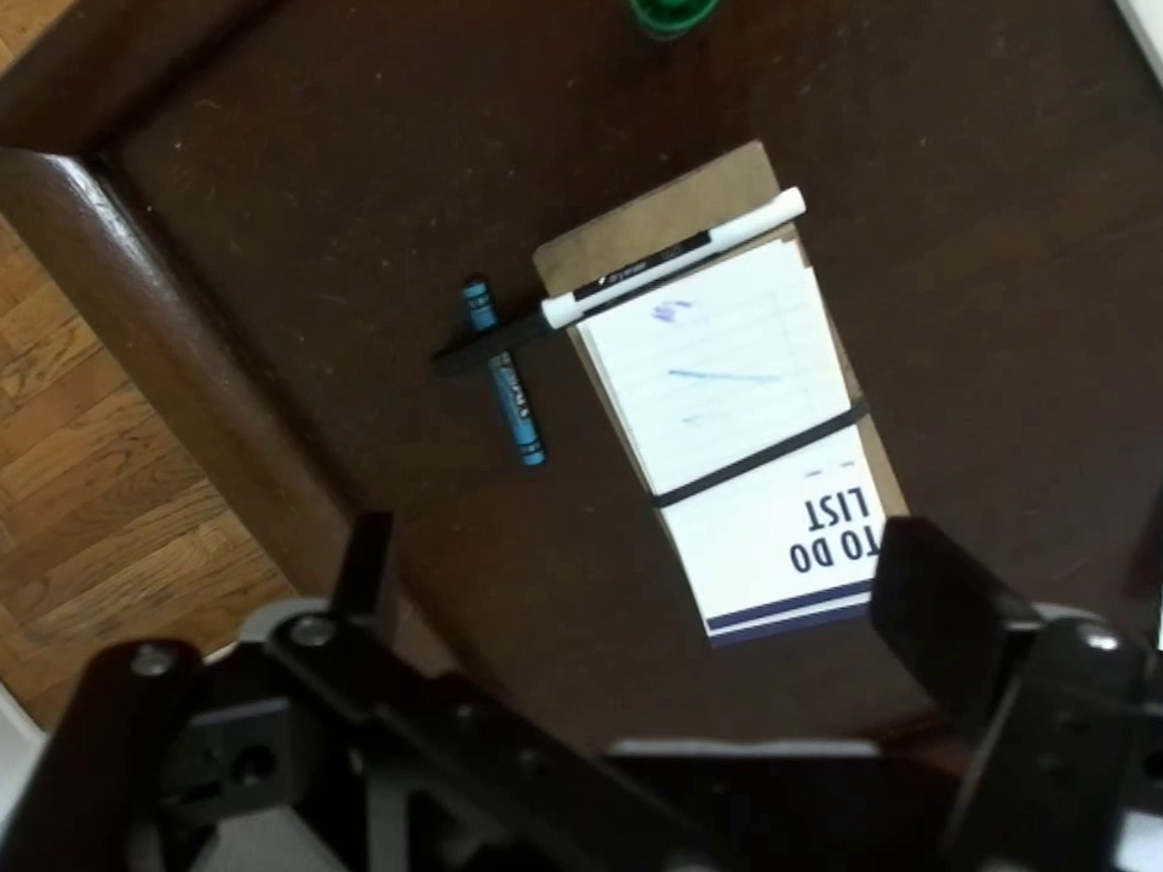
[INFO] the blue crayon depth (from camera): 0.339 meters.
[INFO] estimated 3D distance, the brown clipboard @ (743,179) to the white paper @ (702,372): 0.063 meters.
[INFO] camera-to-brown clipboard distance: 0.279 meters.
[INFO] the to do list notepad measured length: 0.136 meters.
